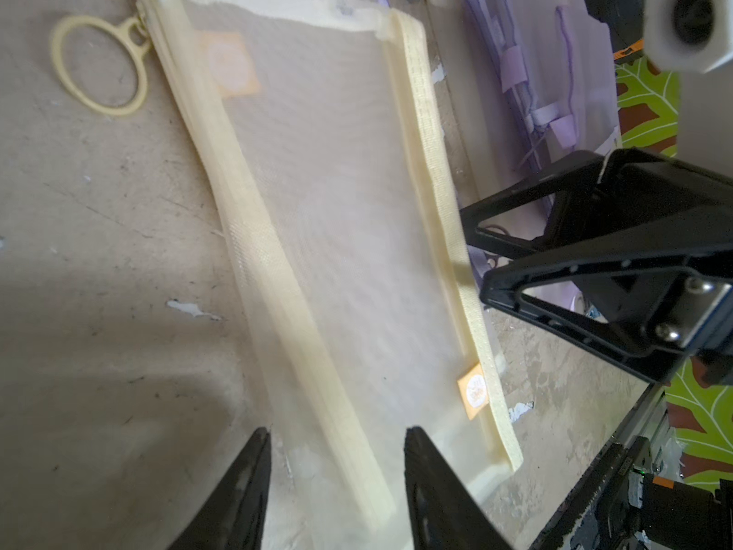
Q: Say the depth of point x=173, y=433. Roughly is fine. Tell me briefly.
A: 4 in or so.
Q: For point x=436, y=343 and point x=374, y=294, whose distance to the camera is larger? Tell me briefly.
A: Probably point x=436, y=343.
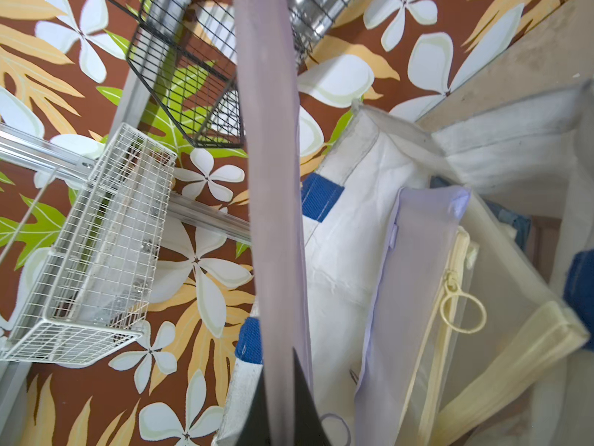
Q: Say the depth of point x=229, y=250. Roughly is fine. Tell me briefly.
A: 23 in or so.
Q: For point x=316, y=344 and point x=223, y=87, whose distance to the camera is larger? Tell me briefly.
A: Probably point x=223, y=87.
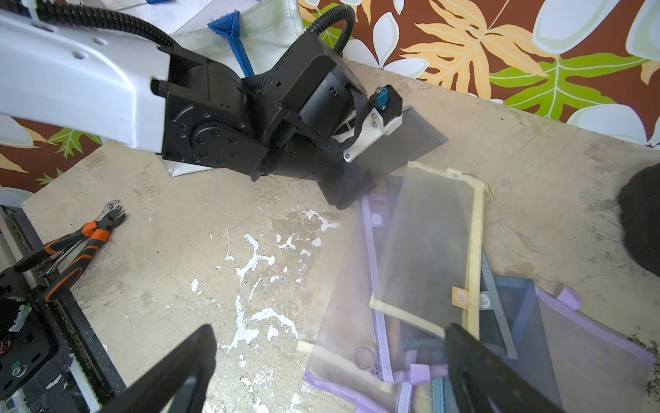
Q: Say the depth of point x=147, y=103. Roughly is fine. Tell me briefly.
A: 6 in or so.
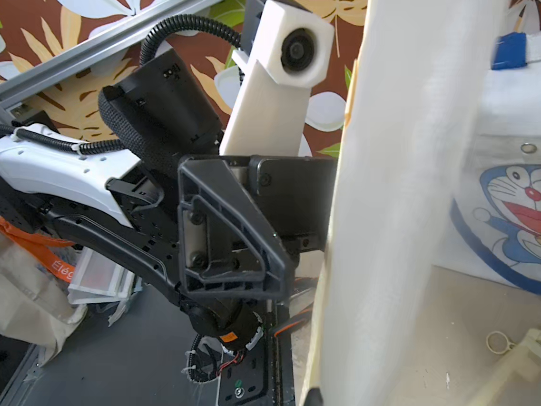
Q: Say the depth of point x=72, y=163. Roughly is fine. Tell me briefly.
A: 13 in or so.
